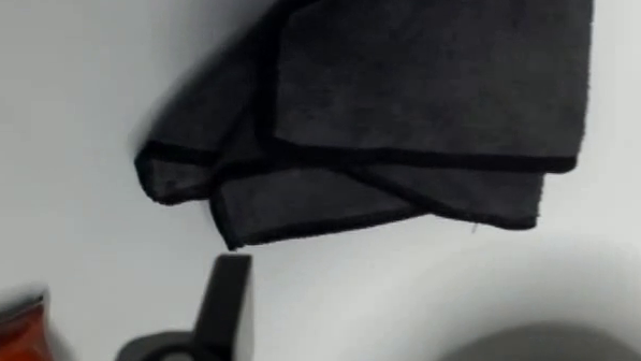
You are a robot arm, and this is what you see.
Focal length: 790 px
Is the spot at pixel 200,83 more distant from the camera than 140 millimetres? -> yes
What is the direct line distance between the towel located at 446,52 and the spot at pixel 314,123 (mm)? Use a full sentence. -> The real-world distance between the towel located at 446,52 and the spot at pixel 314,123 is approximately 49 millimetres.
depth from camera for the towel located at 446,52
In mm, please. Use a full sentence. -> The distance from the camera to the towel located at 446,52 is 259 millimetres.
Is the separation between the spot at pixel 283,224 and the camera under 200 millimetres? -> no
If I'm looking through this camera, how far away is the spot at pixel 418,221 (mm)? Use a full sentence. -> The range from the camera to the spot at pixel 418,221 is 322 millimetres.
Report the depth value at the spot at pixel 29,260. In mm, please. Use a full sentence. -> The spot at pixel 29,260 is at a depth of 326 millimetres.
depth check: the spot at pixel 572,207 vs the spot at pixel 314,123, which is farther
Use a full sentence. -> Between the spot at pixel 572,207 and the spot at pixel 314,123, the object deeper in the scene is the spot at pixel 572,207.
